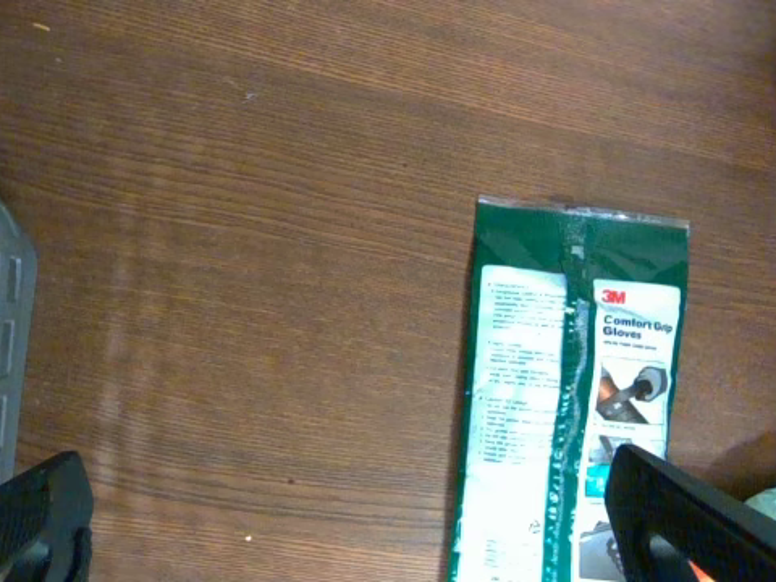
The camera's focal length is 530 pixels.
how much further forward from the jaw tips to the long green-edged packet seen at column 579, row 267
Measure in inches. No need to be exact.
around 9 in

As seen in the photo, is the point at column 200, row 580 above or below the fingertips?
below

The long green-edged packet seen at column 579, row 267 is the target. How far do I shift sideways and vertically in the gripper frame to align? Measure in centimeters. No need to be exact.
right by 14 cm / down by 6 cm

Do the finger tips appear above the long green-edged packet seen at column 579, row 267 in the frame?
no

